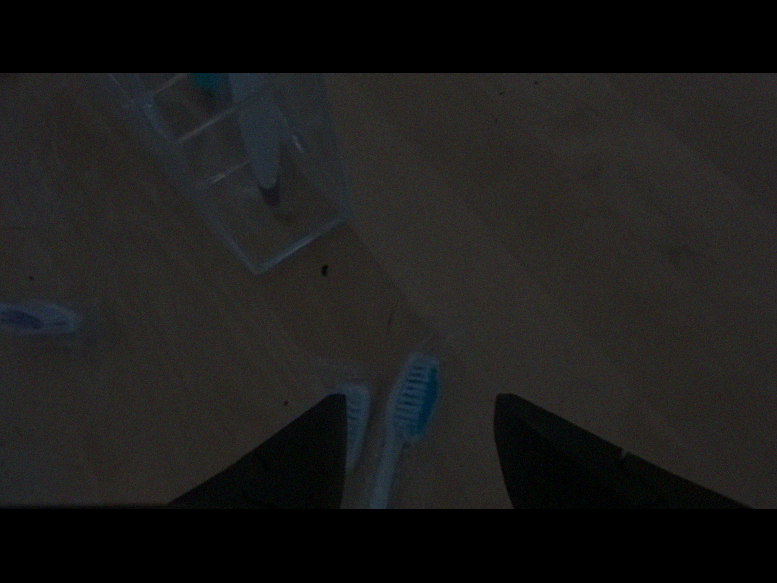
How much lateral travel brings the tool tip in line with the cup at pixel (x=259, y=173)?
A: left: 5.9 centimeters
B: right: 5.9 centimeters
A
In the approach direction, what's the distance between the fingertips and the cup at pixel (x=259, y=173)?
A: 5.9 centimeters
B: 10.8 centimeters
B
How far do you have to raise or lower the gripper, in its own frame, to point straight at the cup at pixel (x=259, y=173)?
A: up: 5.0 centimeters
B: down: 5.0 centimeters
A
